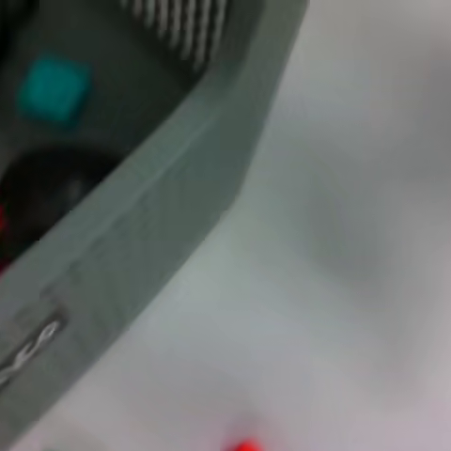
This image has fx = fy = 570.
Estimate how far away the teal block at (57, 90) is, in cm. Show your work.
Physical span ≈ 4.0 cm
Endpoints: (24, 80), (85, 99)
Apparent span = √((85 − 24)² + (99 − 80)²) = 64 px
Distance from the camera = focal length × physical span / apparent span = 570 × 4.0 / 64 = 35.6 cm
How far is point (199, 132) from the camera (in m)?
0.176
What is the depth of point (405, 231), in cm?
34.8
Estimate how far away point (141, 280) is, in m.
0.264
